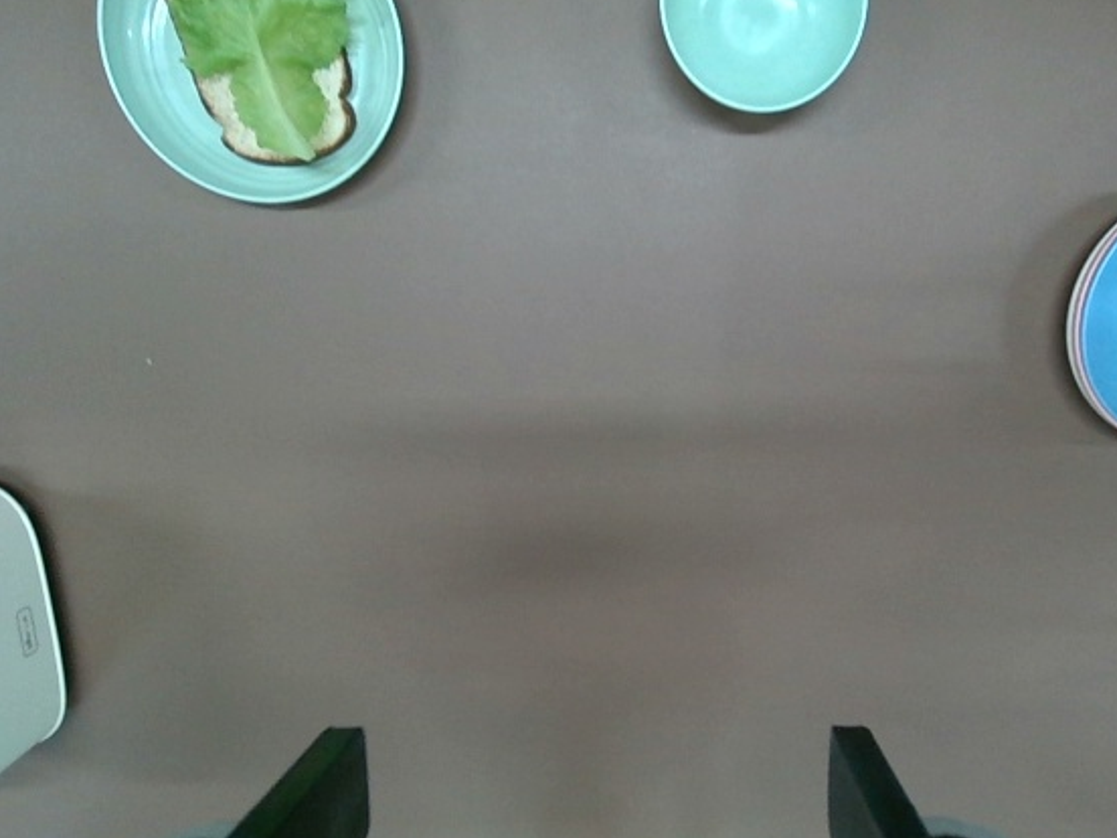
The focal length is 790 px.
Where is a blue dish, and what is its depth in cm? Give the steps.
Position in the image: (761, 29)
Endpoints: (664, 33), (861, 33)
Span in pixels = 861 - 664 = 197 px
True span ~ 12.8 cm
Distance from the camera = focal length * true span / span in pixels = 790 * 12.8 / 197 = 51.3 cm
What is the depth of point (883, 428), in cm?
62.4
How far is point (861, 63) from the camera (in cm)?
56.0
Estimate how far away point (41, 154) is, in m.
0.56
